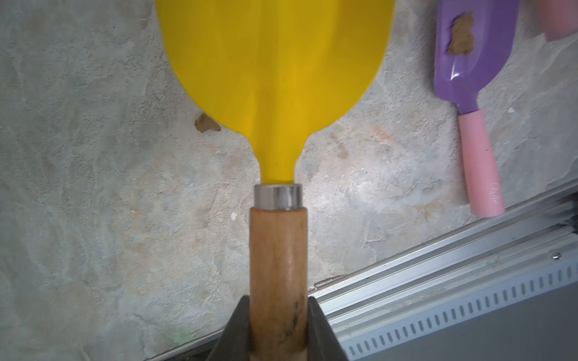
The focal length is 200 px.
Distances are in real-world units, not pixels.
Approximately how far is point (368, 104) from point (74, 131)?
0.949 ft

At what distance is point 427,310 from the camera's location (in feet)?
0.889

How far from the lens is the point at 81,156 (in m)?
0.206

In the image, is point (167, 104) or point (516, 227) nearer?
point (167, 104)

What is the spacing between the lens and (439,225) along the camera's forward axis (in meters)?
0.238

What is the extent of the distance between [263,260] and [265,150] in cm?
3.6

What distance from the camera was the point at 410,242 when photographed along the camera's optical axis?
0.244 meters

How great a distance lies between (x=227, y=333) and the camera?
60 mm

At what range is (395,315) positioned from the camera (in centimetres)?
27.3

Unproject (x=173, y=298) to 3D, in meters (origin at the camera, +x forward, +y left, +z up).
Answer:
(0.260, 0.137, -0.130)

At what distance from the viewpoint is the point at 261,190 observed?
70 millimetres

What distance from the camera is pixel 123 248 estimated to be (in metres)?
0.238

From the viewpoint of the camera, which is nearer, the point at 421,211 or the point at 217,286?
the point at 421,211

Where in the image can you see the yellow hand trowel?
(275, 62)

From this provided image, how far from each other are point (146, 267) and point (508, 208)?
0.433m

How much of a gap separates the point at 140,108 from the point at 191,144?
0.055 m

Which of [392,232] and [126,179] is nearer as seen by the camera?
[126,179]

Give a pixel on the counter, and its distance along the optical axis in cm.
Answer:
(94,187), 21.6 cm

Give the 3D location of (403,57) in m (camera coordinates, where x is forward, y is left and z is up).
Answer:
(0.186, -0.113, 0.114)
